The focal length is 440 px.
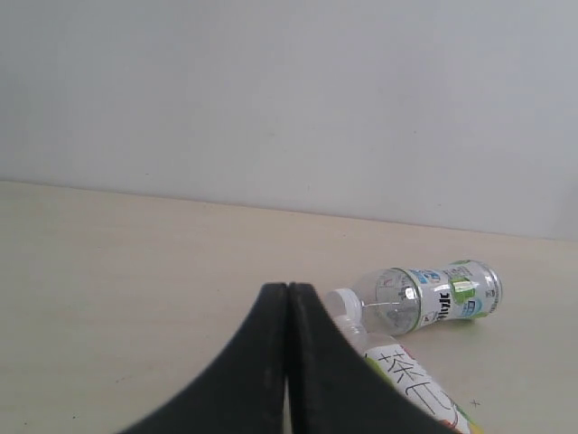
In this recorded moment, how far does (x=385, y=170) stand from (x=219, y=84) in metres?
0.30

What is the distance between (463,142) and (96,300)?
58.0 centimetres

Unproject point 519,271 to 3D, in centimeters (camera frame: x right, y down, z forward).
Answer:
(36.3, 11.7, 70.1)

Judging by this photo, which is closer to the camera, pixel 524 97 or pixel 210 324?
pixel 210 324

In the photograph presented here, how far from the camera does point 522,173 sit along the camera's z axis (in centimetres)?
77.4

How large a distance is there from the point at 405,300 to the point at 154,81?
40.8 centimetres

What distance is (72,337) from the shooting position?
0.39 meters

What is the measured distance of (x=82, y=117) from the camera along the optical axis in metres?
0.59

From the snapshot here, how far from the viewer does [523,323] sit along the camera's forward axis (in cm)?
56.6

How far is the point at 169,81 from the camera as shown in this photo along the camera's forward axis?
584 mm

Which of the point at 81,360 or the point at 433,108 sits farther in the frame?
the point at 433,108

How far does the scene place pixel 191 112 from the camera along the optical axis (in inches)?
23.99

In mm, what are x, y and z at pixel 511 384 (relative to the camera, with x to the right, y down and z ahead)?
(226, 189, 454)

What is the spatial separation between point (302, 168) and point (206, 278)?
254mm

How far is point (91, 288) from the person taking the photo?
0.45 m

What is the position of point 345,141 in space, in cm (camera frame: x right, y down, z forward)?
(8.9, -8.4, 67.7)

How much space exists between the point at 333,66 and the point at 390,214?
11.08 inches

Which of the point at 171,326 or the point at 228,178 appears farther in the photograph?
the point at 228,178

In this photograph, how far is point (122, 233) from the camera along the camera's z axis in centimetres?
55.6

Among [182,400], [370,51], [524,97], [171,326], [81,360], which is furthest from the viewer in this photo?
[524,97]

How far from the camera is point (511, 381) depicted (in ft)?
1.51

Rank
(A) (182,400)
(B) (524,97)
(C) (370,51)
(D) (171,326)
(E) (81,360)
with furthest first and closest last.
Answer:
(B) (524,97) → (C) (370,51) → (D) (171,326) → (E) (81,360) → (A) (182,400)
